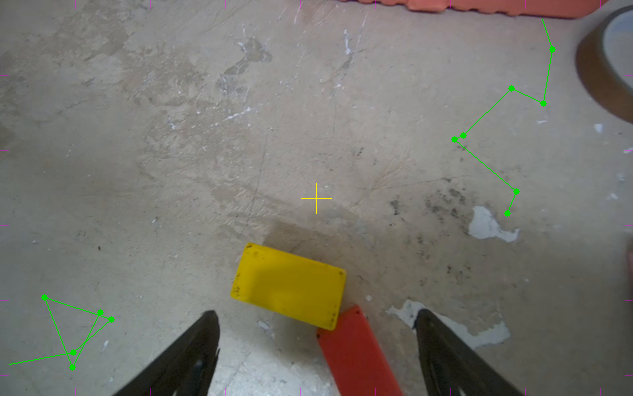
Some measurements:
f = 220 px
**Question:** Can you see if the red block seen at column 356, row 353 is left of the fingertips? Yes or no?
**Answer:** No.

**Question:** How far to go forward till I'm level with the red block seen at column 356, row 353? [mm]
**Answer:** 11 millimeters.

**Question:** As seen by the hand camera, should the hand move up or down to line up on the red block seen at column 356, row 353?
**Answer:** Down.

